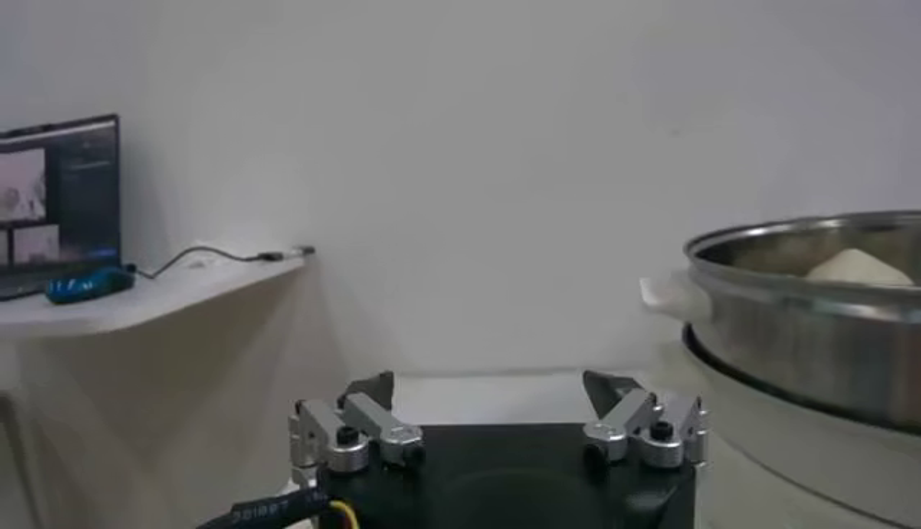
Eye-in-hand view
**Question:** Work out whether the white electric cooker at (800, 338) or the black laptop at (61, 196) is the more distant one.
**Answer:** Probably the black laptop.

